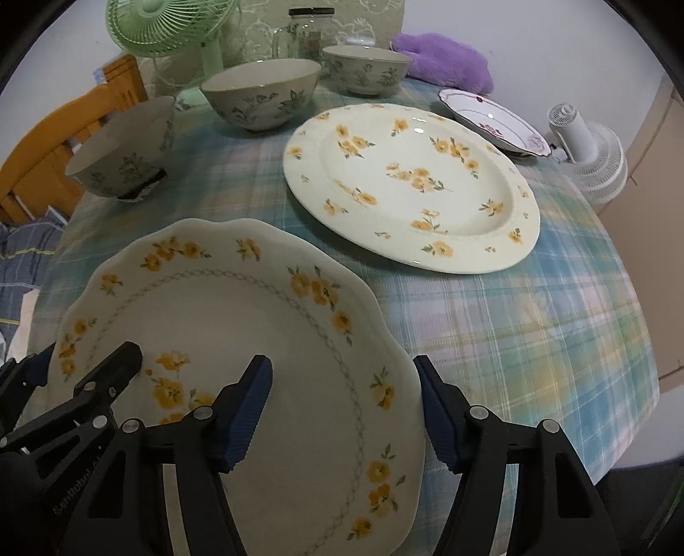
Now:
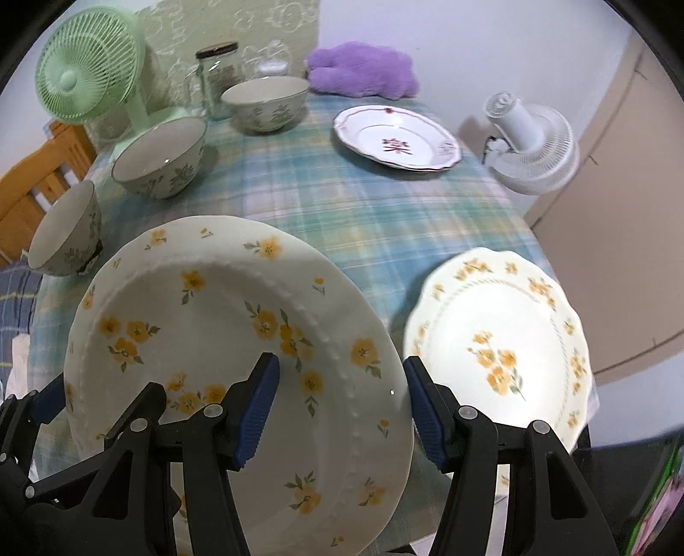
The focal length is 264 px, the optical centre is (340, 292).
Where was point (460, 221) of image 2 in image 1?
[557, 206]
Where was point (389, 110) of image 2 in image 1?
[480, 99]
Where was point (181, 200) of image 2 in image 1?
[279, 135]
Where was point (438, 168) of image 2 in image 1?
[539, 154]
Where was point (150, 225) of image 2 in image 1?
[237, 153]
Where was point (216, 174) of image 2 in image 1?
hidden
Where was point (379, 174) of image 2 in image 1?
hidden
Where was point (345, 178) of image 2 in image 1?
hidden
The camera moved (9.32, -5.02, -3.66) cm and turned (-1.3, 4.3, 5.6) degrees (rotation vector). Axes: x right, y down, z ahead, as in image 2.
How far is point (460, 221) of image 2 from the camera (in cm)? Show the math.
Same point in image 1: (557, 206)
Lens distortion: too large to triangulate
Depth ≈ 27.5 cm
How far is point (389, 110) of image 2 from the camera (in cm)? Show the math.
Same point in image 1: (480, 99)
Lens distortion: too large to triangulate
Depth ≈ 33.6 cm
